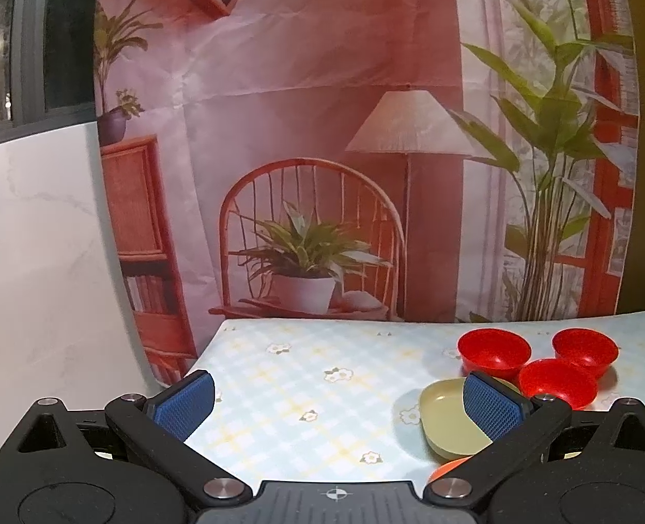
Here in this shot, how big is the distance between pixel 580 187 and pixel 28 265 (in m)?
1.328

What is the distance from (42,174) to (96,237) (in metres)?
0.260

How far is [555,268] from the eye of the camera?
2.308 ft

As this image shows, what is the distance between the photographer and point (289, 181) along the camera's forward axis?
775 mm

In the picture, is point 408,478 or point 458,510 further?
point 408,478

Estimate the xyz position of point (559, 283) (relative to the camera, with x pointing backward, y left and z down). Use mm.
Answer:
(-711, -503, 41)

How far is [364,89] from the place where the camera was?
2.212ft

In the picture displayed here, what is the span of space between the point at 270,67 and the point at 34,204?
2.344 ft

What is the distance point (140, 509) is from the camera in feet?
0.160

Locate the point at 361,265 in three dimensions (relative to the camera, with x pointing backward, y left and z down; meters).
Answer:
(-0.809, -0.080, 0.007)

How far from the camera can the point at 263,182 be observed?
0.789m

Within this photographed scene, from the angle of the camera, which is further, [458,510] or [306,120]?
[306,120]

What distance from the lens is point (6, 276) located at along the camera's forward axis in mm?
766

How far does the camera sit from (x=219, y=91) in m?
0.733

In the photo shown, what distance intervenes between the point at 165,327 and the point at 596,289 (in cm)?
108.3

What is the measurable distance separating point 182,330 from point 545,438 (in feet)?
3.338

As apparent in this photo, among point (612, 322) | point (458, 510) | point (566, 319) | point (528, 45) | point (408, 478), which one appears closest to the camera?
point (458, 510)

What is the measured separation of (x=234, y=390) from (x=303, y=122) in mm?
508

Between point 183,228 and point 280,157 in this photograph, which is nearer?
point 280,157

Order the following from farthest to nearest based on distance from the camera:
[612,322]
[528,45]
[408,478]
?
[612,322] → [528,45] → [408,478]

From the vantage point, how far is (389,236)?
0.774 meters

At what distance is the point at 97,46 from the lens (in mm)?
733

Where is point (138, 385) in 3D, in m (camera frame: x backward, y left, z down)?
(-1.168, 0.632, 0.412)
